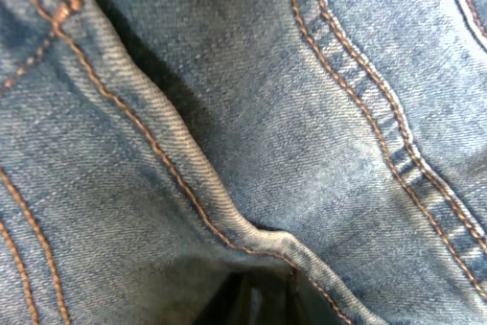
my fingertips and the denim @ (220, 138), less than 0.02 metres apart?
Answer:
No.
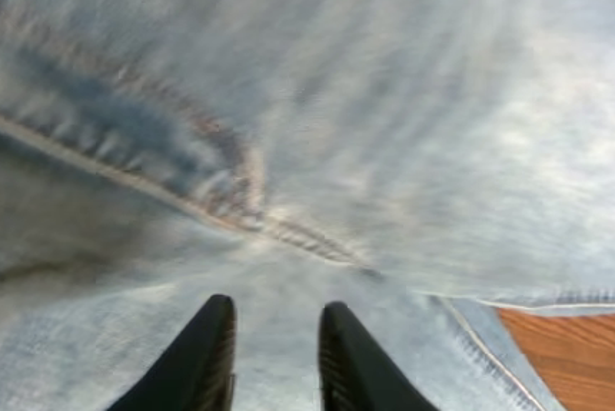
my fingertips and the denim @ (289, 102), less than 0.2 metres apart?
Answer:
Yes.
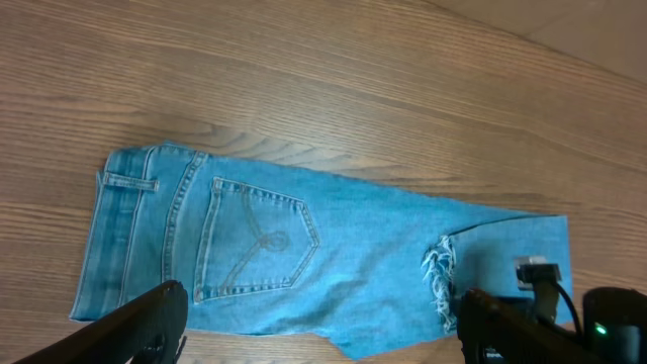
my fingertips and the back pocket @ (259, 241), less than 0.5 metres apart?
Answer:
Yes.
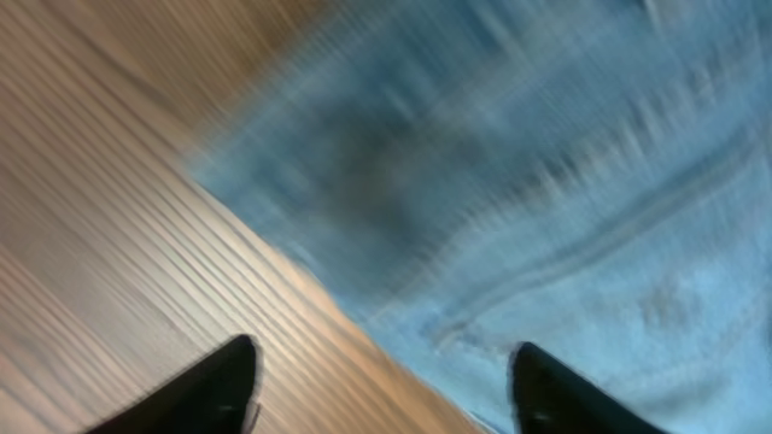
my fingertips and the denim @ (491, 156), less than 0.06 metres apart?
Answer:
No.
